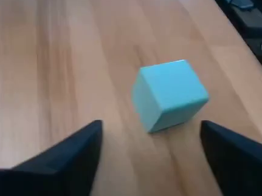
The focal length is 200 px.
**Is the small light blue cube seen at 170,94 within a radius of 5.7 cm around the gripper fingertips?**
Yes

